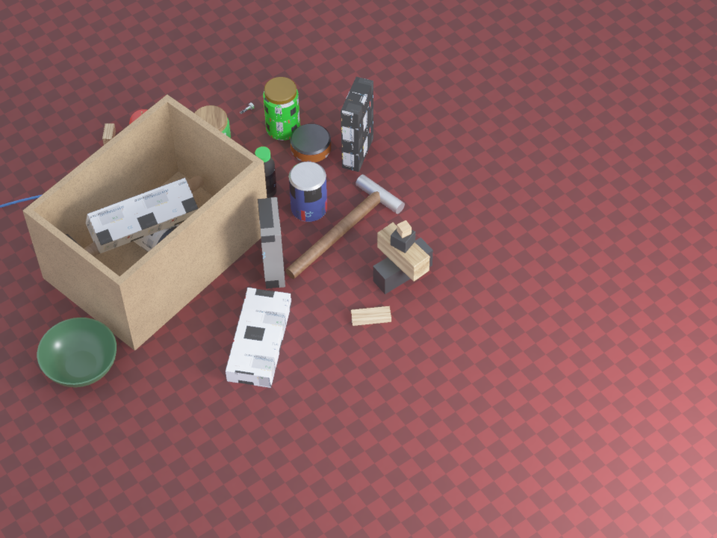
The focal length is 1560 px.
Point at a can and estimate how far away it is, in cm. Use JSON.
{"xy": [308, 191], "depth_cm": 307.3}
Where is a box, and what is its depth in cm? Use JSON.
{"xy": [271, 242], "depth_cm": 294.1}
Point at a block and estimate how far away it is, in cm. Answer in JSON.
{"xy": [403, 241], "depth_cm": 295.9}
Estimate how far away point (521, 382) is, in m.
2.935
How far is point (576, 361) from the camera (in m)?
2.962
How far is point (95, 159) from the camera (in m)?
2.973
